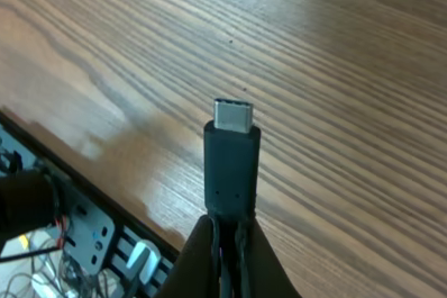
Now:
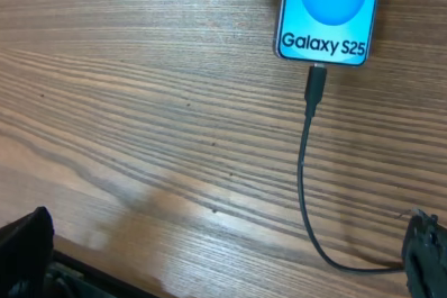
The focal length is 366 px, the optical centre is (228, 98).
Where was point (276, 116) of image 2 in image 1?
[321, 80]
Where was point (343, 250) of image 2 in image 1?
[343, 228]
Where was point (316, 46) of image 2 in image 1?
moved
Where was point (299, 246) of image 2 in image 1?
[300, 213]
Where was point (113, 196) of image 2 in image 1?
[122, 111]
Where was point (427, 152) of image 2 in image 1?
out of view
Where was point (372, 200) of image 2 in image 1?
[391, 191]
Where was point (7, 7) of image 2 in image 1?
out of view
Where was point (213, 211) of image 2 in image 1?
hidden
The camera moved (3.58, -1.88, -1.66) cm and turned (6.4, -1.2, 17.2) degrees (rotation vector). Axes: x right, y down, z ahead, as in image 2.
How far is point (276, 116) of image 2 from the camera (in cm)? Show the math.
Same point in image 1: (321, 80)
Lens distortion: small
With the camera's turn undone = (321, 80) rotated by (-6.4, 1.2, -17.2) degrees = (325, 92)
Parallax in x = 325 - 276 = 49 px
Pixels from centre = 325 - 228 = 97 px
Depth = (focal length * move right - pixels from centre * move ahead) / parallax = (366 * 3.58 - 97 * (-1.66)) / 49 = (1310.28 - (-161.02)) / 49 = 1471.3 / 49 = 30.0 cm
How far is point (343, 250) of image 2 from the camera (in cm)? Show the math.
Same point in image 1: (343, 228)
Lens distortion: small
With the camera's turn undone = (343, 228) rotated by (-6.4, 1.2, -17.2) degrees = (398, 233)
Parallax in x = 398 - 343 = 55 px
Pixels from centre = 398 - 228 = 170 px
Depth = (focal length * move right - pixels from centre * move ahead) / parallax = (366 * 3.58 - 170 * (-1.66)) / 55 = (1310.28 - (-282.2)) / 55 = 1592.48 / 55 = 29.0 cm
